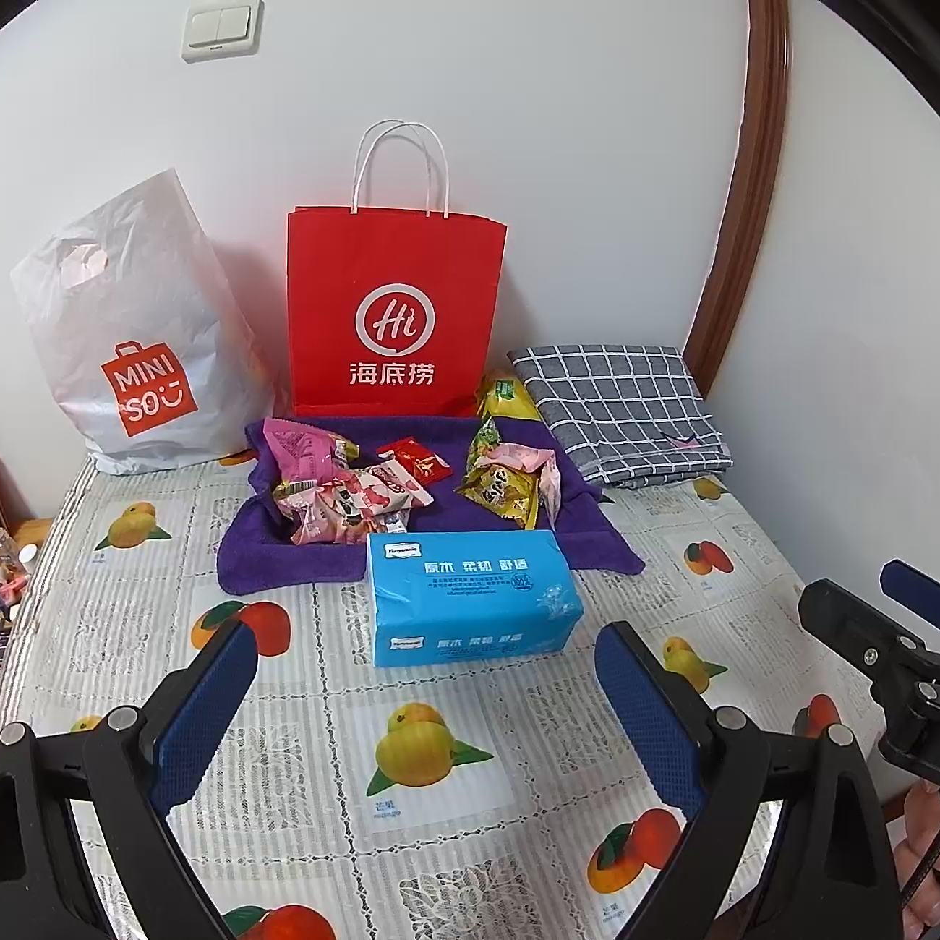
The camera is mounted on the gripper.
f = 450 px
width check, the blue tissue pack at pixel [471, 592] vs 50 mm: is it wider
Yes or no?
Yes.
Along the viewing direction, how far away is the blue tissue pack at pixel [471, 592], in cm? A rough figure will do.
30 cm.
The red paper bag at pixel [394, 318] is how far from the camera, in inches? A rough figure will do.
17 in.
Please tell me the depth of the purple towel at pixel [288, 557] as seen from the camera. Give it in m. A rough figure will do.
0.35 m.
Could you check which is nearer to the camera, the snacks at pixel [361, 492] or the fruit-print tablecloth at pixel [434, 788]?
The fruit-print tablecloth.
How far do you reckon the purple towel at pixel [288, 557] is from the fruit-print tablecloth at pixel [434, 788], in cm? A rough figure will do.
21 cm.
